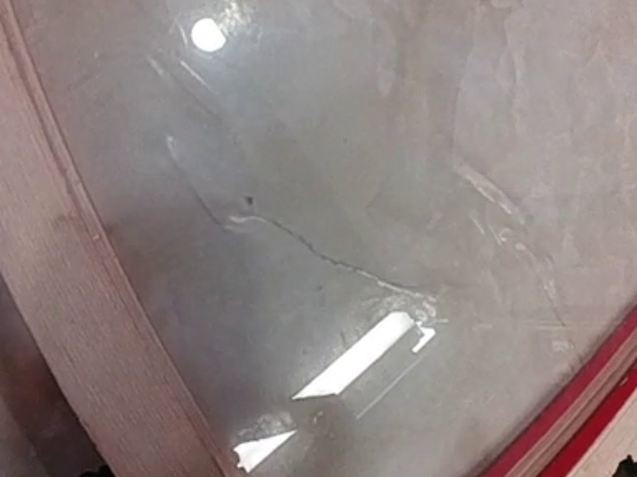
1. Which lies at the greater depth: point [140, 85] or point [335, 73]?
That's point [335, 73].
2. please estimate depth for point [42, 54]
Roughly 103 mm.
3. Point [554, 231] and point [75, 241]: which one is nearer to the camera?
Should be point [75, 241].
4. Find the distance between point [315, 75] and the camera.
The camera is 132 mm from point [315, 75].
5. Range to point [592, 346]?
Somewhere near 173 mm.
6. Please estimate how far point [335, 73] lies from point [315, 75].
Roughly 5 mm in a straight line.
